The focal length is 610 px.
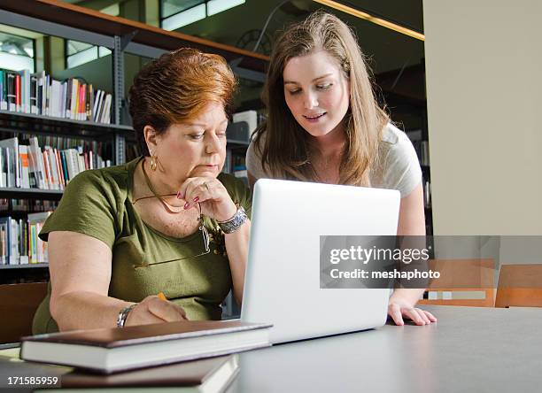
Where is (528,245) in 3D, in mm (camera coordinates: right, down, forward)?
(1041, 199, 2457)

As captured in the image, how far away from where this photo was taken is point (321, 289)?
3.17 ft

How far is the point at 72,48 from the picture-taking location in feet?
24.5

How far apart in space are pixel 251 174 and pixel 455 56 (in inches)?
57.2

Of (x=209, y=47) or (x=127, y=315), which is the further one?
(x=209, y=47)

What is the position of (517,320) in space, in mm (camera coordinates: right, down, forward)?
(494, 249, 1217)

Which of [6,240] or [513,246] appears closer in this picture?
[513,246]

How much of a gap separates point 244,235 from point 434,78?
1733 mm

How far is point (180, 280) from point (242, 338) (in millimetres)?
589

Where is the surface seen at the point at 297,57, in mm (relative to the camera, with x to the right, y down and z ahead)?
(64, -342, 1498)

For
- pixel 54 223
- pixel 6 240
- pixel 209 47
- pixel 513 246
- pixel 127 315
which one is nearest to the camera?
pixel 127 315

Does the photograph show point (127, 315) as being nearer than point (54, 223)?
Yes

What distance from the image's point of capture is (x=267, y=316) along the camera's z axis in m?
0.91

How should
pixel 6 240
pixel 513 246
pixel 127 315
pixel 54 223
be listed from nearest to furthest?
1. pixel 127 315
2. pixel 54 223
3. pixel 513 246
4. pixel 6 240

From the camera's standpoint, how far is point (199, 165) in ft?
4.22

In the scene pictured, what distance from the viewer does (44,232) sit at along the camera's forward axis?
1.18 meters

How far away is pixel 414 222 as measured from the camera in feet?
4.82

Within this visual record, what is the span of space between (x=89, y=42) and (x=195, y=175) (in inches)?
125

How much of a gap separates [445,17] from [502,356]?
2.17 m

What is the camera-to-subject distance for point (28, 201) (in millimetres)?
4152

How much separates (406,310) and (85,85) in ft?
11.5

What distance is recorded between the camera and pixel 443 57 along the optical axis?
271cm

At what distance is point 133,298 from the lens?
3.96 feet
